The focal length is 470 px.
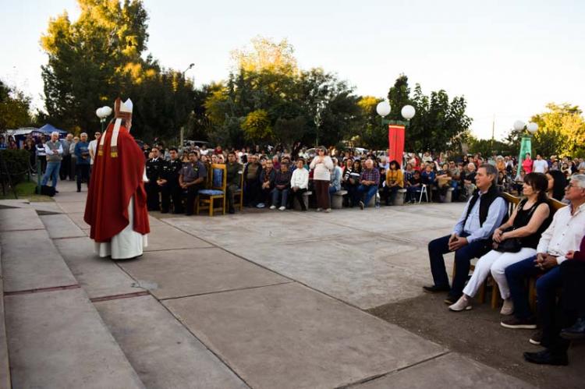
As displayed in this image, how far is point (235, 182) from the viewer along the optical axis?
10.9m

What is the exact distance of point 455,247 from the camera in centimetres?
482

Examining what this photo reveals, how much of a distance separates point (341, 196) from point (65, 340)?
382 inches

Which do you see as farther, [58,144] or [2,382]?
[58,144]

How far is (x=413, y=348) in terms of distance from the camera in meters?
3.54

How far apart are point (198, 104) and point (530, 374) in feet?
134

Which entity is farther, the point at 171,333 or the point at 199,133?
the point at 199,133

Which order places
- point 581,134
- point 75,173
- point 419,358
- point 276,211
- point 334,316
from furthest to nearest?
point 581,134 > point 75,173 > point 276,211 > point 334,316 > point 419,358

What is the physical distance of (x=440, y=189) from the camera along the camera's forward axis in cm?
1516

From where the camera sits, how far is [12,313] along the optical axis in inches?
141

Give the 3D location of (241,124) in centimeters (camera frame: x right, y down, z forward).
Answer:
(-310, -427, 2850)

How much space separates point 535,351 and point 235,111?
28540 millimetres

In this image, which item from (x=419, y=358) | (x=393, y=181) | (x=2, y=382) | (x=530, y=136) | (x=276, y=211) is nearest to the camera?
(x=2, y=382)

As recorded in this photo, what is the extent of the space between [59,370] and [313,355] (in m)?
1.64

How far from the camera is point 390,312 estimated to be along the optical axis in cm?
437

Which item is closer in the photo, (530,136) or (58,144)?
(58,144)

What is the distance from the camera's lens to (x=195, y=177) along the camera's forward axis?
982 centimetres

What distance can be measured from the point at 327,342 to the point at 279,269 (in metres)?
2.18

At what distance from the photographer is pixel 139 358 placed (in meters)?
3.19

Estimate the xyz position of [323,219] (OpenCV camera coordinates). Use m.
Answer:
(0.67, 0.54, 10.15)

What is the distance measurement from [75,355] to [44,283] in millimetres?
1679

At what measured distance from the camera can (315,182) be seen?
1150cm

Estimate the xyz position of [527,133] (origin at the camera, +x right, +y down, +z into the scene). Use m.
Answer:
(13.97, -3.61, 27.86)
